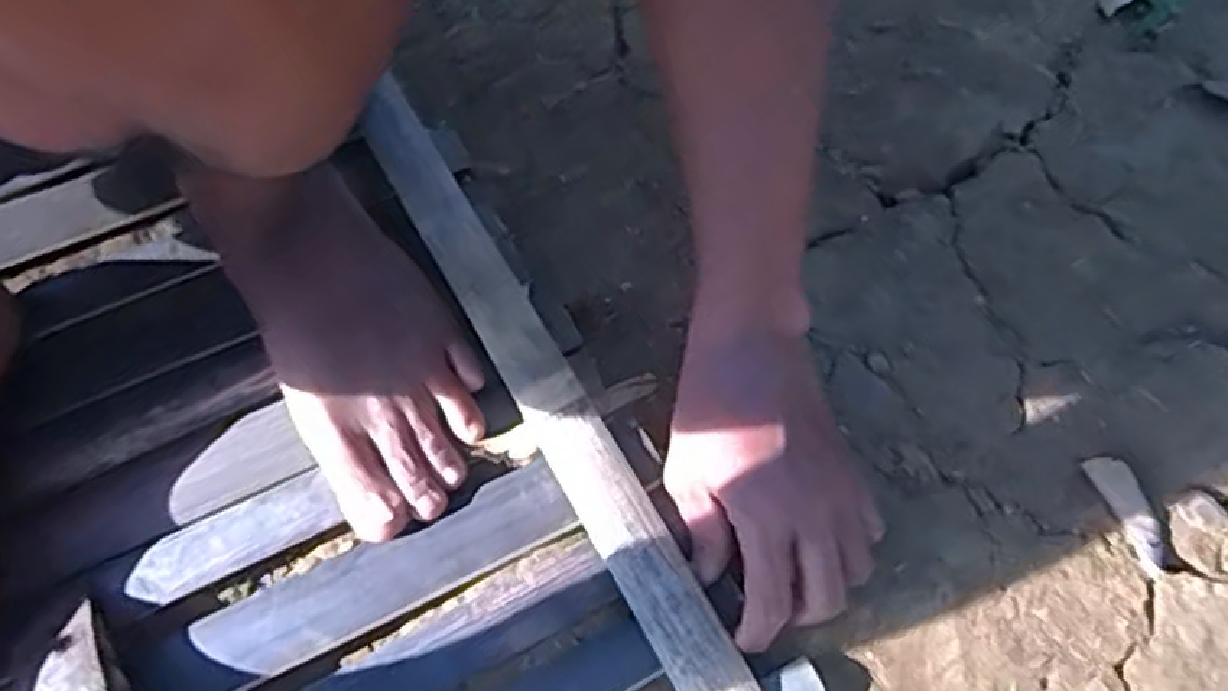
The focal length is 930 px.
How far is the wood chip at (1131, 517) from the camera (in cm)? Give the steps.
Edges: (1098, 456), (1168, 571)
True size ≈ 6.7 cm
Apparent size = √((1168 − 1098)² + (571 − 456)²) = 135 px
Depth = focal length × true size ÷ apparent size = 930 × 6.7 ÷ 135 = 46.2 cm
